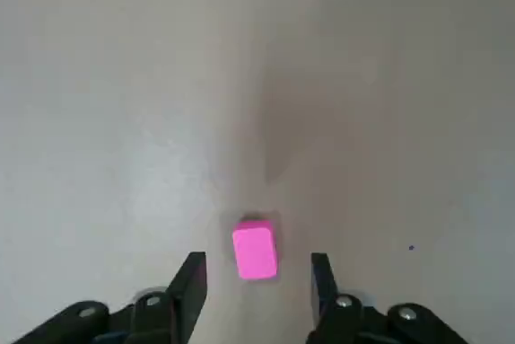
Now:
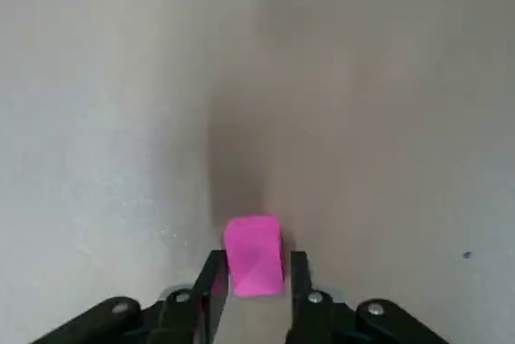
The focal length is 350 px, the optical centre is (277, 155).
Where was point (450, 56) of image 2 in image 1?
[391, 104]
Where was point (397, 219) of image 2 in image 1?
[359, 221]
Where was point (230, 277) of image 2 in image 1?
[235, 265]
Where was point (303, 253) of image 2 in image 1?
on the gripper
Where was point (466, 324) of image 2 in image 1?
[415, 300]
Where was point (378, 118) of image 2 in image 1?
[341, 148]
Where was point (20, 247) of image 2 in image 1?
[80, 246]
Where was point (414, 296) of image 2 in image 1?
[375, 279]
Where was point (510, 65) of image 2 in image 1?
[433, 109]
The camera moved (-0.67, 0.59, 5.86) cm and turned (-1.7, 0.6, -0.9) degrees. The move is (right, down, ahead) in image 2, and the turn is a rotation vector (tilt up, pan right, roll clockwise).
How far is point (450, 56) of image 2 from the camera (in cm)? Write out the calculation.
Match in image 1: (391, 104)
Lens distortion: small
Without the rotation = (391, 104) rotated by (1.7, -0.6, 0.9) degrees = (388, 95)
Shift in x = 388 - 450 = -62 px
Pixels from centre = 388 - 277 = 111 px
Depth = (focal length * move right - pixels from centre * move ahead) / shift = (350 * (-0.67) - 111 * 5.86) / (-62) = (-234.5 - 650.46) / (-62) = -884.96 / (-62) = 14.3 cm
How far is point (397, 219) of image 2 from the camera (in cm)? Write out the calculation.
Match in image 1: (359, 221)
Lens distortion: small
Without the rotation = (359, 221) rotated by (1.7, -0.6, 0.9) degrees = (354, 211)
Shift in x = 354 - 397 = -43 px
Pixels from centre = 354 - 277 = 77 px
Depth = (focal length * move right - pixels from centre * move ahead) / shift = (350 * (-0.67) - 77 * 5.86) / (-43) = (-234.5 - 451.22) / (-43) = -685.72 / (-43) = 15.9 cm
